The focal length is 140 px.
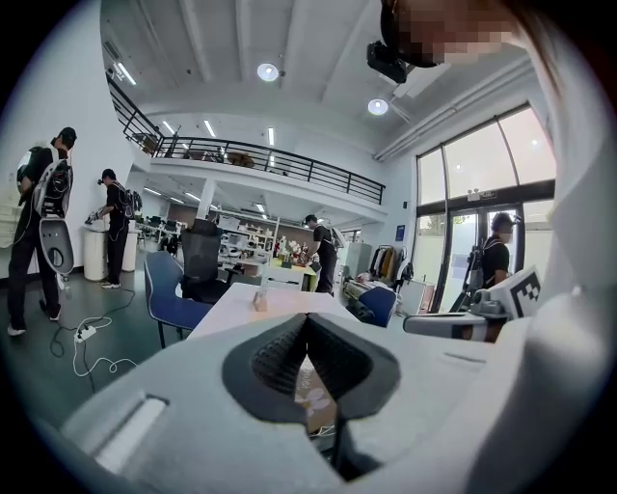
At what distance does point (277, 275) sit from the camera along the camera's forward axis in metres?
1.263

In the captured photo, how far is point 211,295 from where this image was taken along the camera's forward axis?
3.908 ft

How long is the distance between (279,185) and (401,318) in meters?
4.284

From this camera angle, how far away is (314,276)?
1.984m

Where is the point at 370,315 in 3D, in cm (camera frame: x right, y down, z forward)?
(51.5, 58.5, 105.9)

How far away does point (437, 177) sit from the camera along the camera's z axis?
2.903 metres

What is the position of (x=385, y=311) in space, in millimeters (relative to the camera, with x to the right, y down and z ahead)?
(655, 573, 1075)

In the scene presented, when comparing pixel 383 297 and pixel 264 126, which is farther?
pixel 264 126

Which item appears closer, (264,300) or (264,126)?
(264,300)

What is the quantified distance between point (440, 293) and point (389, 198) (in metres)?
3.188

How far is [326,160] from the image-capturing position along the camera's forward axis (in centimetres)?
435.1

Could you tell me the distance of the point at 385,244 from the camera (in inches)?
165.71

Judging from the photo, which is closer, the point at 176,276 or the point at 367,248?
the point at 176,276

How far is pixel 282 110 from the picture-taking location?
12.409ft

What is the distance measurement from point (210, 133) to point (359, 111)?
6.135m

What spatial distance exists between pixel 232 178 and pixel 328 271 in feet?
10.991

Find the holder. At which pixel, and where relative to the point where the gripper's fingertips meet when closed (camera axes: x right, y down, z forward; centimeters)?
[258, 302], offset (-23.8, 23.0, 53.6)

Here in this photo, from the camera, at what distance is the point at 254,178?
11.615 ft
